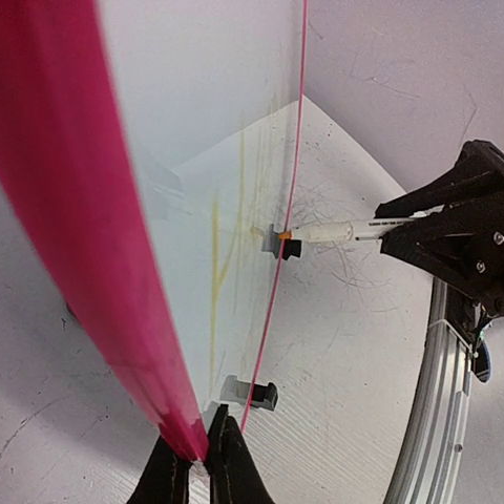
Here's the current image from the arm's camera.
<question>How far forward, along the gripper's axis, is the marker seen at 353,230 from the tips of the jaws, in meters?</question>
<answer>0.086 m more.</answer>
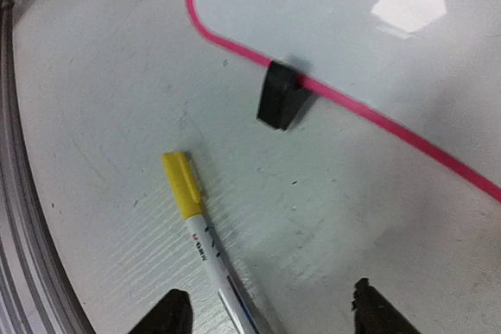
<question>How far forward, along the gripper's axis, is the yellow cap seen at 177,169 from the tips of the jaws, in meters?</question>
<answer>0.080 m more.</answer>
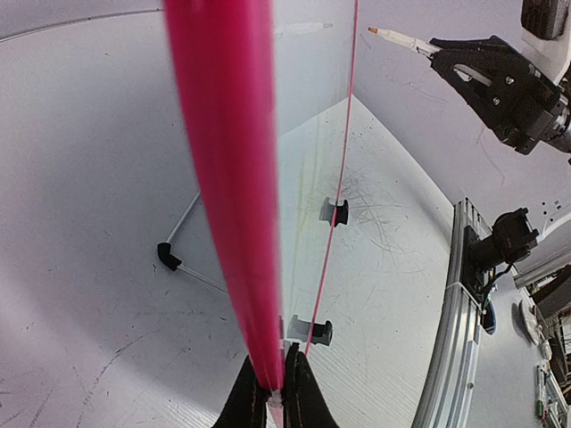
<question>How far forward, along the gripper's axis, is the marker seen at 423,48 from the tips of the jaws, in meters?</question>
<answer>0.156 m more.</answer>
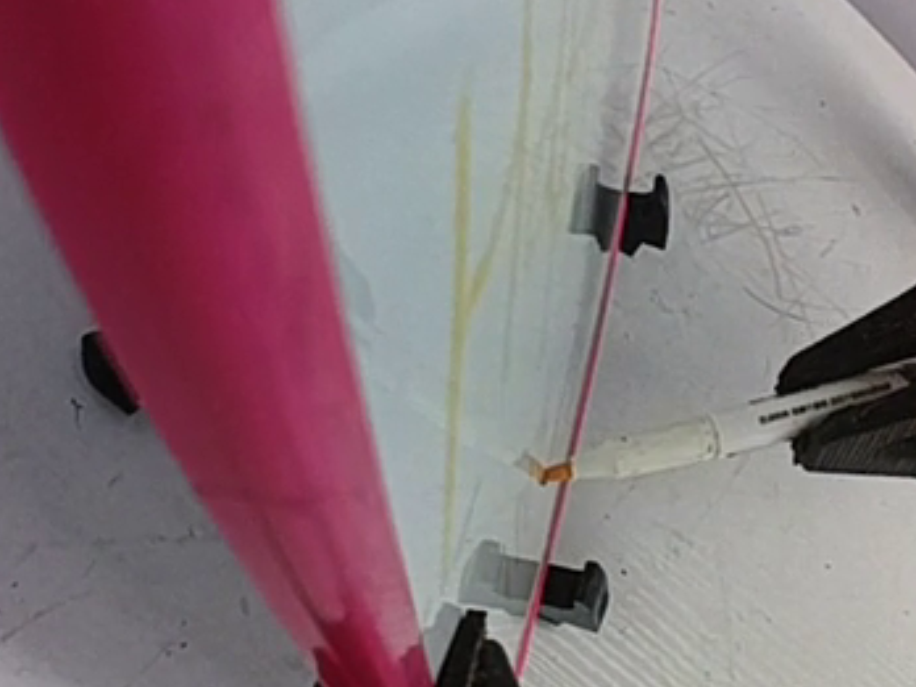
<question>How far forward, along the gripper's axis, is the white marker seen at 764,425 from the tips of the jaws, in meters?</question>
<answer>0.070 m more.</answer>
